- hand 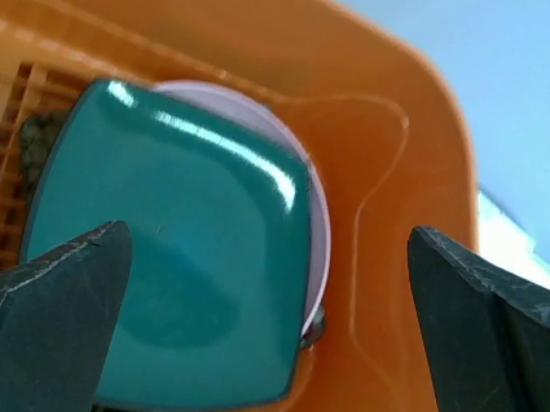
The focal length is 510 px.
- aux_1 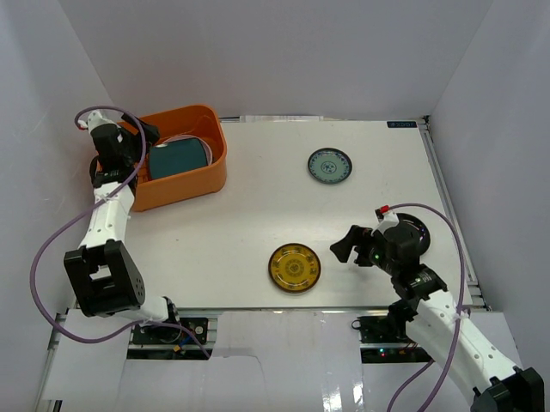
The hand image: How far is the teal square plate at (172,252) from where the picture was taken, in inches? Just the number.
12.0
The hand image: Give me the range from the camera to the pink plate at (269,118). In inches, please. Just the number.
14.9
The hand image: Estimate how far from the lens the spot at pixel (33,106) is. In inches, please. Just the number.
12.8
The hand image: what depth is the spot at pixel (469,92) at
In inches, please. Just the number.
20.1
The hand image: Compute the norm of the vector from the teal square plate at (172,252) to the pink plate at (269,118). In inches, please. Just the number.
5.2
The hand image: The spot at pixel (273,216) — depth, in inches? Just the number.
13.6
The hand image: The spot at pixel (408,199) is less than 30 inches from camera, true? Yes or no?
yes
